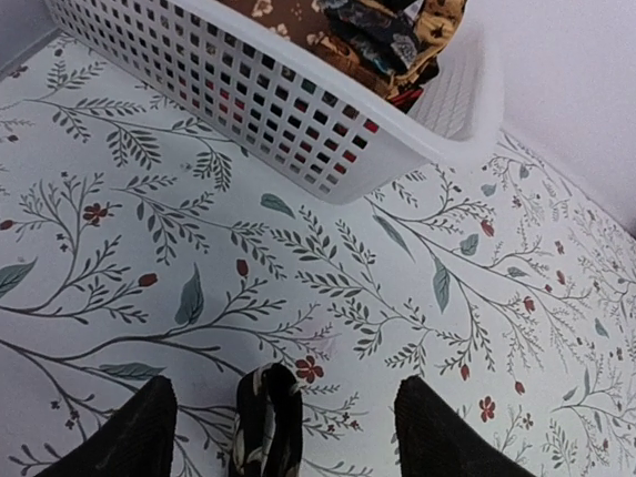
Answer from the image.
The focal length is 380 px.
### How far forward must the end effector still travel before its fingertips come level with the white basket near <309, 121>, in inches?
4.4

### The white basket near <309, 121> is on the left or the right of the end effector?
right

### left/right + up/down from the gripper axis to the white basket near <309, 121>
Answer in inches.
right by 0.4, up by 1.9

